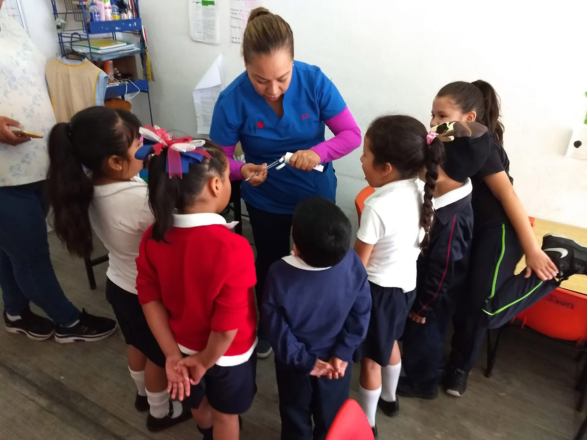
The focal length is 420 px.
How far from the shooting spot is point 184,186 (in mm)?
1069

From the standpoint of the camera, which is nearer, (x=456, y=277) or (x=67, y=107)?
(x=456, y=277)

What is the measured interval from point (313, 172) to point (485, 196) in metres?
0.65

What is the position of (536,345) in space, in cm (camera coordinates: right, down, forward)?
(128, 66, 218)

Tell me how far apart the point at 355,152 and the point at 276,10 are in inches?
37.2

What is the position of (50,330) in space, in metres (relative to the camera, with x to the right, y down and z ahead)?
(-1.23, 0.56, 2.11)

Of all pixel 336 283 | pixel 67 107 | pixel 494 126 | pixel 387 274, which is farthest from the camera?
pixel 67 107

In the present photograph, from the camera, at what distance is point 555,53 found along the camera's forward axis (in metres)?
1.83

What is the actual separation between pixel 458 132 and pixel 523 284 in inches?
24.6

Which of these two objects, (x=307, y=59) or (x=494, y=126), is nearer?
(x=494, y=126)

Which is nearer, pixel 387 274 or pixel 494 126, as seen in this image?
pixel 387 274

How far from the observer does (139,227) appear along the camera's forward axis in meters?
1.32

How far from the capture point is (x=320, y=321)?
1.19m

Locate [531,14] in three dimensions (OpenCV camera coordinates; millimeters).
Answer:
(1042, -900, 1821)

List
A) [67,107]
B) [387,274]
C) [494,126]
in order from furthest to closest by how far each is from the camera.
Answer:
[67,107] → [494,126] → [387,274]

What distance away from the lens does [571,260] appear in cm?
145

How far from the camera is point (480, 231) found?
5.07ft

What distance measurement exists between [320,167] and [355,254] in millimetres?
438

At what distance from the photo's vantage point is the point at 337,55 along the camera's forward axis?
7.64ft

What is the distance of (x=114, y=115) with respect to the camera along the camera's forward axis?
1304 mm

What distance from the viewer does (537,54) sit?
1.87 m

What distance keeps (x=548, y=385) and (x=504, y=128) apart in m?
1.23

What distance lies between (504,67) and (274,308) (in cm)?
162
